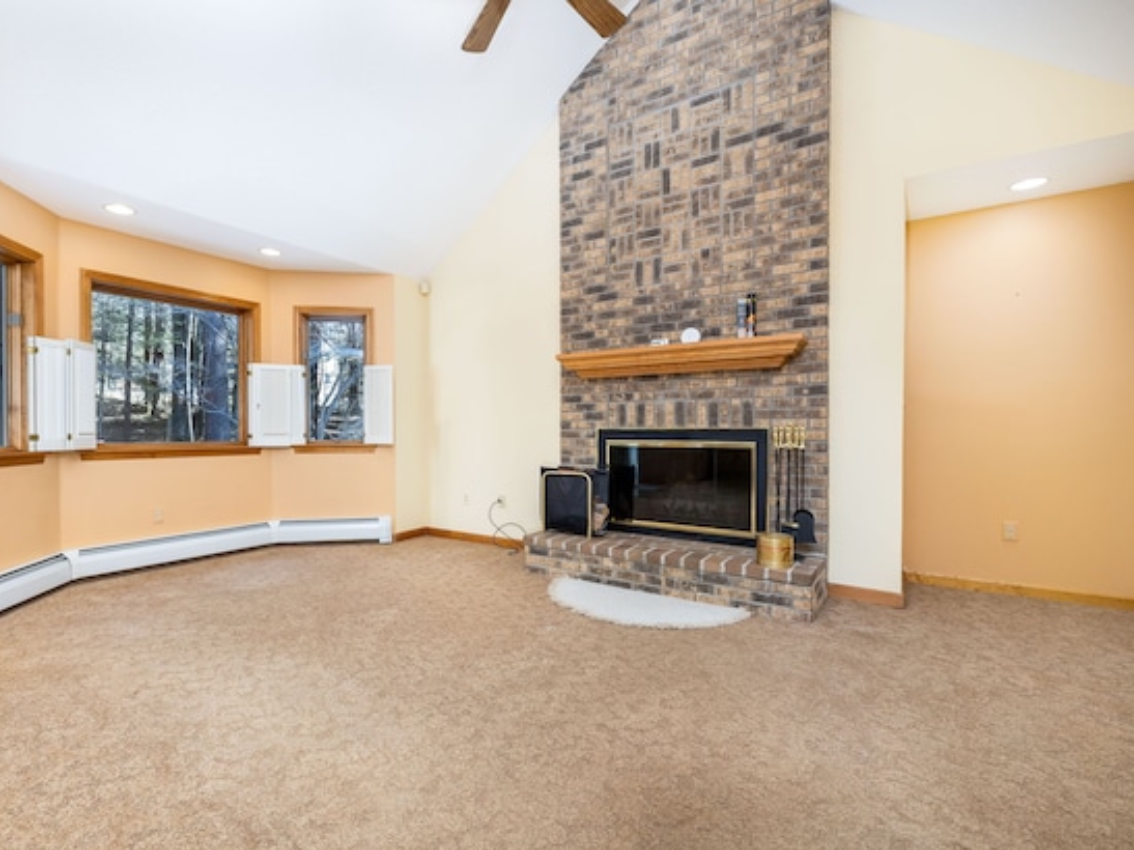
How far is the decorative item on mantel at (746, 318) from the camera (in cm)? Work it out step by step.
Edges: (746, 293), (746, 337)
Actual span ~ 27.4 cm
Apparent span = 337 - 293 = 44 px
Focal length ~ 570 px
Distance = focal length * actual span / apparent span = 570 * 27.4 / 44 = 355.0 cm
